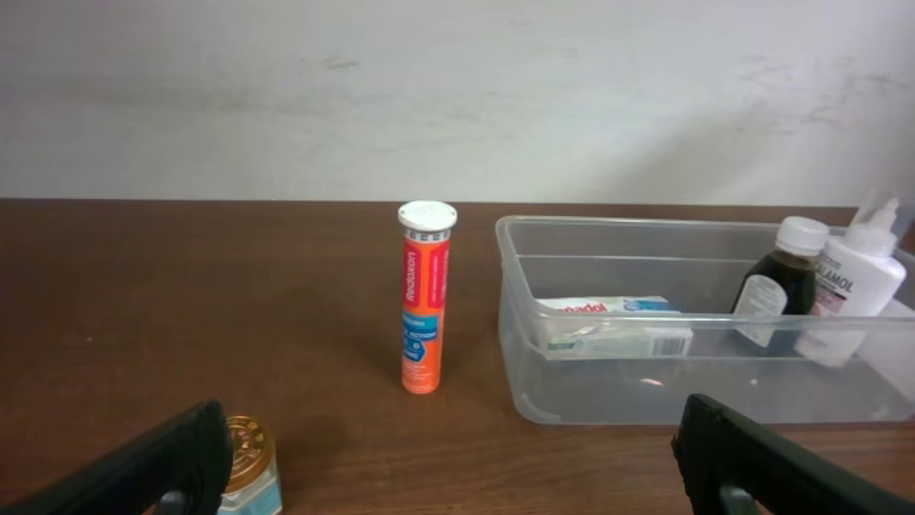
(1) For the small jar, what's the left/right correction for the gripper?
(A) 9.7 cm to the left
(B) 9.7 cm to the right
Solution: A
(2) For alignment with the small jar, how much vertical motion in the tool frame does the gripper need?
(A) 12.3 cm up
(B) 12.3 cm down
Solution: B
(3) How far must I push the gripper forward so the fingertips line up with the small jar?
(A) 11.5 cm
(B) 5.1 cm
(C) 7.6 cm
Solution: C
